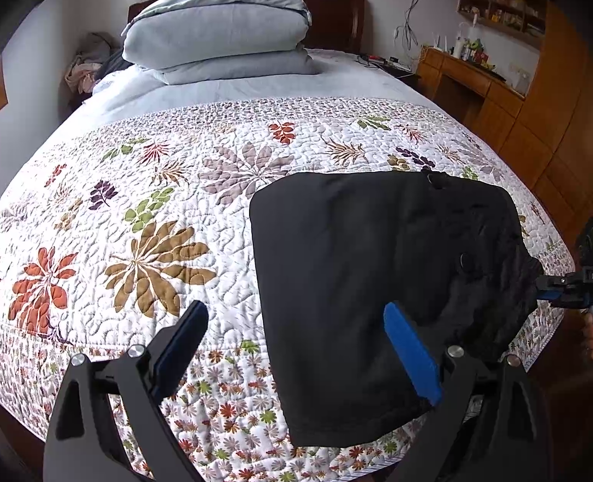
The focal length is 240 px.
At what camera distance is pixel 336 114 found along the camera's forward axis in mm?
624

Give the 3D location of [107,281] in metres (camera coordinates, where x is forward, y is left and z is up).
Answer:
(0.245, 0.263, -0.056)

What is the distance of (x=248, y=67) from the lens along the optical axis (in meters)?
0.721

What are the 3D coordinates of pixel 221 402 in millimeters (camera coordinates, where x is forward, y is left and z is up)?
(189, 76, -163)

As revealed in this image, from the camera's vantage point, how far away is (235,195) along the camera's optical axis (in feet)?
1.246

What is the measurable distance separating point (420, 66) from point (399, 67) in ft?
1.444

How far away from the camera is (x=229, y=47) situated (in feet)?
2.034

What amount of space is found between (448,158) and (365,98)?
410 mm

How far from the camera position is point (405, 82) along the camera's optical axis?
1507 mm

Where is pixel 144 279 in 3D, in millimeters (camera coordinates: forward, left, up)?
(256, 197, -50)

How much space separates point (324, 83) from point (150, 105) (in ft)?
2.302

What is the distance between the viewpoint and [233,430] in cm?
17.1

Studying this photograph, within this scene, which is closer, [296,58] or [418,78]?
[296,58]

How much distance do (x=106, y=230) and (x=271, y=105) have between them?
0.568m

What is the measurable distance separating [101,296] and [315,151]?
482mm

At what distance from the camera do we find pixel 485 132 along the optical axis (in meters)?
1.218

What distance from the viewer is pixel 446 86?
150.0 cm

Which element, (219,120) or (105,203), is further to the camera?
(219,120)

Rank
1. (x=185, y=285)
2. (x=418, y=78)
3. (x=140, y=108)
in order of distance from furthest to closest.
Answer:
(x=418, y=78) → (x=140, y=108) → (x=185, y=285)

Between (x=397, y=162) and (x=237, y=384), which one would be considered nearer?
(x=237, y=384)

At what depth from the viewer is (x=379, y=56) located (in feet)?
5.199

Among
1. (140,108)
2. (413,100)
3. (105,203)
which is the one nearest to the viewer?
(105,203)

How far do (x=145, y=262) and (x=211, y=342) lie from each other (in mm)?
146
